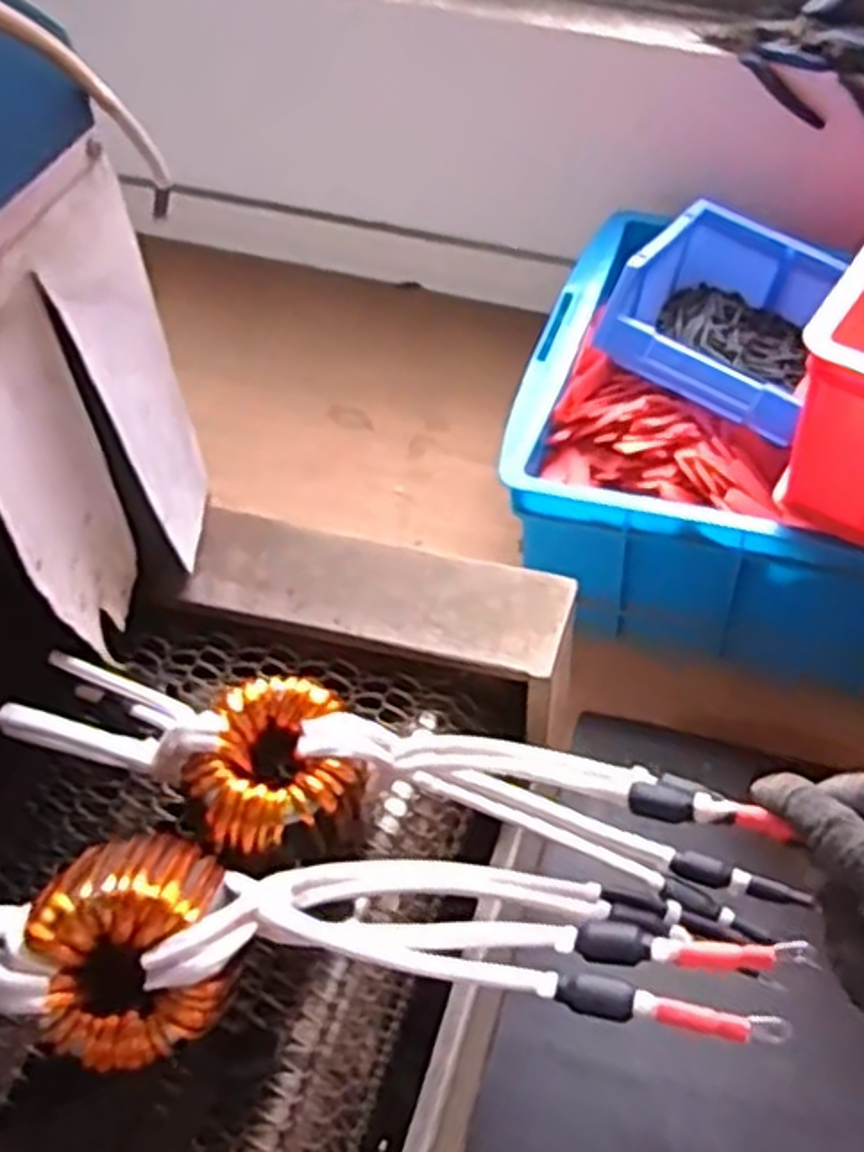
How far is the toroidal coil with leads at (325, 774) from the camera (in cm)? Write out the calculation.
Edge pixels: (2, 705), (809, 896)
Physical size ≈ 37.6 cm
Size in pixels = √((809 − 2)² + (896 − 705)²) = 829 px
Focal length ≈ 1040 px
Distance = focal length × physical size / size in pixels = 1040 × 37.6 / 829 = 47.2 cm
